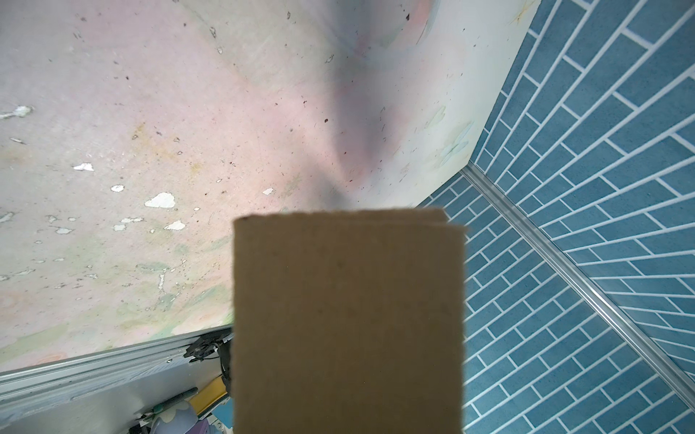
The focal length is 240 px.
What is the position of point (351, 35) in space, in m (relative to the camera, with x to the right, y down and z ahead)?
(0.011, -0.148, 0.192)

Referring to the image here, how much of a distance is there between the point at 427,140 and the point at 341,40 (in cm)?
28.6

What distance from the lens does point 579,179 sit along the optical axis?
0.469m

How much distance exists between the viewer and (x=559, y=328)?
0.656 metres

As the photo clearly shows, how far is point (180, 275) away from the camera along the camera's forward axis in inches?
11.65

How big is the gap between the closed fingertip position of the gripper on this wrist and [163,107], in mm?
177

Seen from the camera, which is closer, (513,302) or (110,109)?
(110,109)

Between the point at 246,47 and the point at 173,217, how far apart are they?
0.491ft

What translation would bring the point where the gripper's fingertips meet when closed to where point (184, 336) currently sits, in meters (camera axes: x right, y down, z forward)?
(-0.281, 0.119, 0.355)

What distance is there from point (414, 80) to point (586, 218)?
51.2cm

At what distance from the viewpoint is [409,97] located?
301 mm

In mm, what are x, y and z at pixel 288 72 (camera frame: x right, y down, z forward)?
(-38, -116, 184)

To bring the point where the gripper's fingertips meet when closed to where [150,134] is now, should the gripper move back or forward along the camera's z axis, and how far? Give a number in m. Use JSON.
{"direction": "forward", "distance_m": 0.066}

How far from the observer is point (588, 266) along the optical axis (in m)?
0.603

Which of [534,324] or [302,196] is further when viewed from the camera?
[534,324]

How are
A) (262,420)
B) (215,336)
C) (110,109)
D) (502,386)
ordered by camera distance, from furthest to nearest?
(502,386) > (215,336) > (110,109) > (262,420)

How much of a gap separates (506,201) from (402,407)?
0.851 meters

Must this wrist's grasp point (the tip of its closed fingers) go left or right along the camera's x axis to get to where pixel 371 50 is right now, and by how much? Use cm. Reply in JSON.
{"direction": "right", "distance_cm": 3.0}

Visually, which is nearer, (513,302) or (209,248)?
(209,248)

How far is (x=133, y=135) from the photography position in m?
0.154

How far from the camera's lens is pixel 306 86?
0.665 ft

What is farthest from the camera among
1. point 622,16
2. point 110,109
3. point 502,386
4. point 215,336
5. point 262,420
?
point 502,386

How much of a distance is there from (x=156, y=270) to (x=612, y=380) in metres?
1.002

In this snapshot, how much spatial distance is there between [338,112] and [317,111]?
2.7 centimetres

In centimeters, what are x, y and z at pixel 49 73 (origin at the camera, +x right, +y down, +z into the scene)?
(-13.5, -7.3, 11.5)

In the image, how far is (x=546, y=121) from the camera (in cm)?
45.3

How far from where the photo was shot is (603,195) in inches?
17.48
